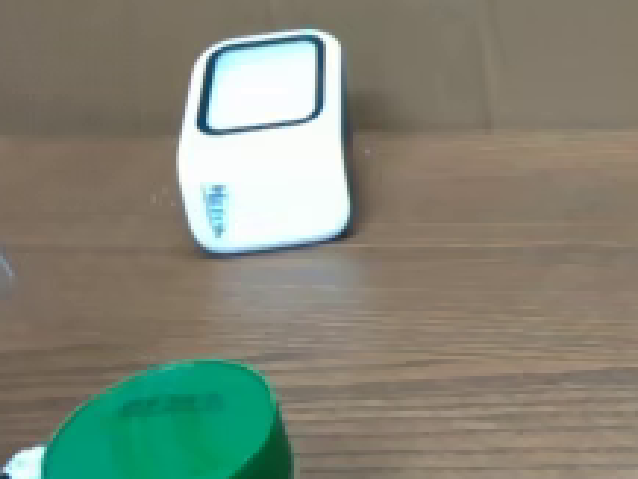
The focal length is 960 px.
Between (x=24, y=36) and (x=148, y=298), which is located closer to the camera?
(x=148, y=298)

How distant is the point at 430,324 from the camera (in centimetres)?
45.4

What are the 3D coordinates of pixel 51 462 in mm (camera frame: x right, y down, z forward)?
(-71, 61, 287)

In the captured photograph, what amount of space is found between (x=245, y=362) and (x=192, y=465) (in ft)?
0.616

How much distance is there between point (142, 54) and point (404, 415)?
0.419m

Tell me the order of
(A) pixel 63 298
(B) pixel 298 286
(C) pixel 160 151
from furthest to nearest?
(C) pixel 160 151 > (A) pixel 63 298 > (B) pixel 298 286

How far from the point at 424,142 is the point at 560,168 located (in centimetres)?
11.0

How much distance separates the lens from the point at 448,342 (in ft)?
1.440

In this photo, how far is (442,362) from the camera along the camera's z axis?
0.427 m

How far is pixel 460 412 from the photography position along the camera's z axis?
396 millimetres

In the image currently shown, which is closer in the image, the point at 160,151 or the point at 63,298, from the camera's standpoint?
the point at 63,298

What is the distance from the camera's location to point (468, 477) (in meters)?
0.361

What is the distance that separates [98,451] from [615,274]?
0.270 metres

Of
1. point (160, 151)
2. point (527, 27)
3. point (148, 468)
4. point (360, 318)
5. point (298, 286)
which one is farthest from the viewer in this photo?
point (160, 151)

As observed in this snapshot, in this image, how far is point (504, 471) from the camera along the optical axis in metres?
0.360

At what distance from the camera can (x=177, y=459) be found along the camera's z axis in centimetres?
27.5

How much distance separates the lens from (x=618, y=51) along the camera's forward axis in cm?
58.5

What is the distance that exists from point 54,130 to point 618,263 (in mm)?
494

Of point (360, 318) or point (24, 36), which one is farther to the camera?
point (24, 36)

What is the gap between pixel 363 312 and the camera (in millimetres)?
477

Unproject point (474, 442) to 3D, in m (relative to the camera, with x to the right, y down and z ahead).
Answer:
(0.062, 0.080, 0.378)

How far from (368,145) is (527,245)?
0.189m

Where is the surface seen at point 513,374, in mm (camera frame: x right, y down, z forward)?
(84, 59, 409)
